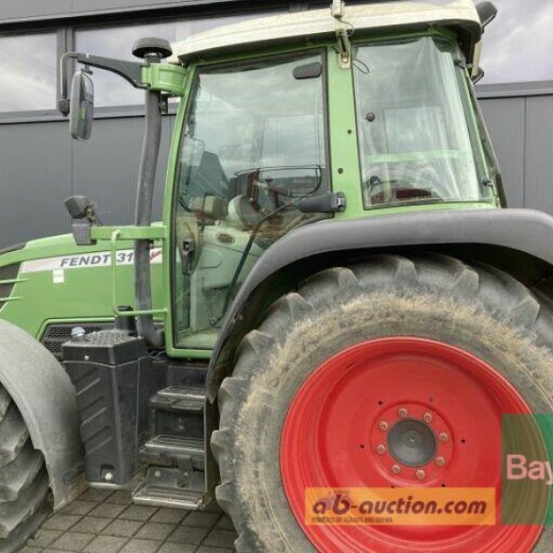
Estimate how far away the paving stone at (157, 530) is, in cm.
278.4
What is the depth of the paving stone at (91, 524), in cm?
284.6
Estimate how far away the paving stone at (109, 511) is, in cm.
301.6
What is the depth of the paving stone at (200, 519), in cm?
287.7
